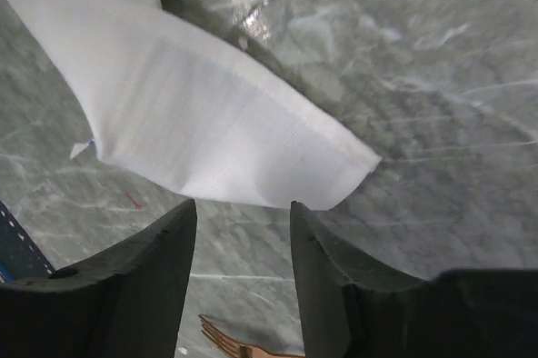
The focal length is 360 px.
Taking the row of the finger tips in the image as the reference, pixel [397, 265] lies below it.
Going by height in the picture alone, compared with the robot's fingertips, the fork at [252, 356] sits lower.
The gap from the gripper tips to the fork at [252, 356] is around 137 millimetres.
